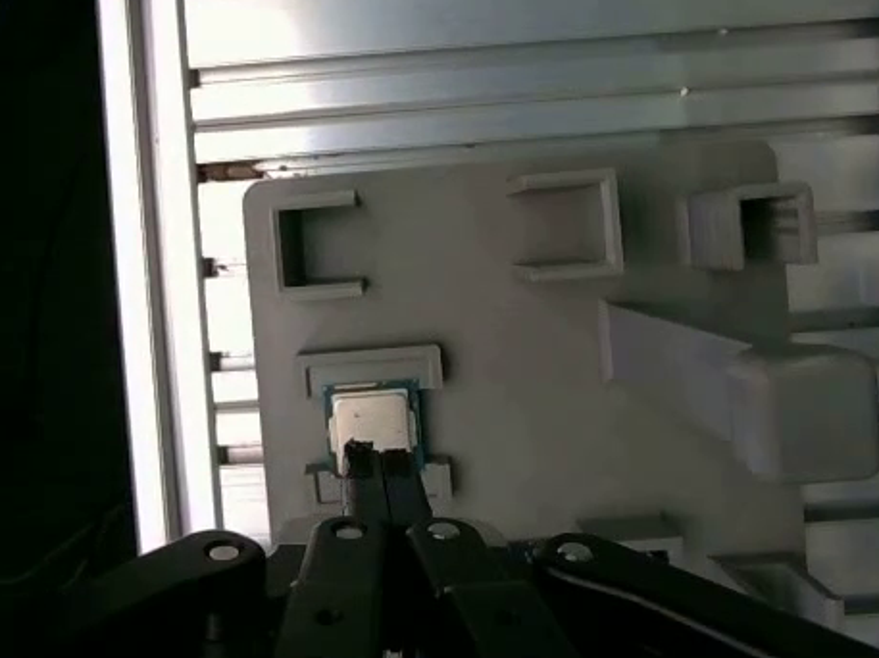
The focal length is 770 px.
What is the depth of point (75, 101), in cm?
117.3
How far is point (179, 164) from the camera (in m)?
0.321
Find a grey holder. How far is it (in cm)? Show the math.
Location: (733, 226)
Edges: (681, 233), (813, 220)
Size in the image = √((813 - 681)² + (233 - 220)²) = 133 px
True size ≈ 4.7 cm
Distance from the camera = focal length × true size / size in the image = 770 × 4.7 / 133 = 27.2 cm
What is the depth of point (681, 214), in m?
0.304
